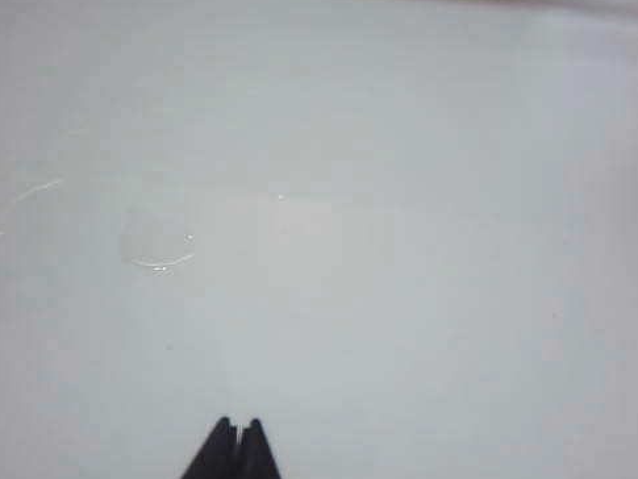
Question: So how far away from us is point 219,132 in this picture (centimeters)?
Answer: 38.0 cm or so.

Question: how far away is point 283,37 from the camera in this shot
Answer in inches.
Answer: That's 20.0 in.

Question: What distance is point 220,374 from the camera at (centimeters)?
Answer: Estimated at 24.4 cm.

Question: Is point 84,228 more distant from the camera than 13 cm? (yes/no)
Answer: Yes

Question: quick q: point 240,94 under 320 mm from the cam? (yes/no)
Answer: No

